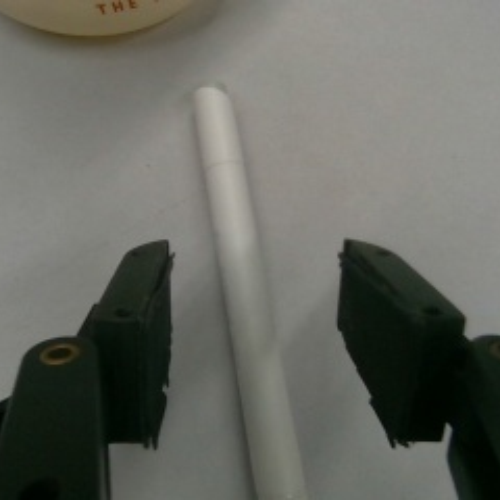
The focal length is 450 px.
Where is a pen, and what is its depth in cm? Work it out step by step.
Pixel: (240, 259)
Opposite edges: (223, 298), (268, 290)
Span in the image = √((268 - 223)² + (298 - 290)²) = 46 px
Actual span ≈ 1.3 cm
Distance from the camera = focal length · actual span / span in the image = 450 · 1.3 / 46 = 12.7 cm
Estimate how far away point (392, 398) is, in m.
0.08
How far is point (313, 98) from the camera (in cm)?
15.3
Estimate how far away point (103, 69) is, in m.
0.15
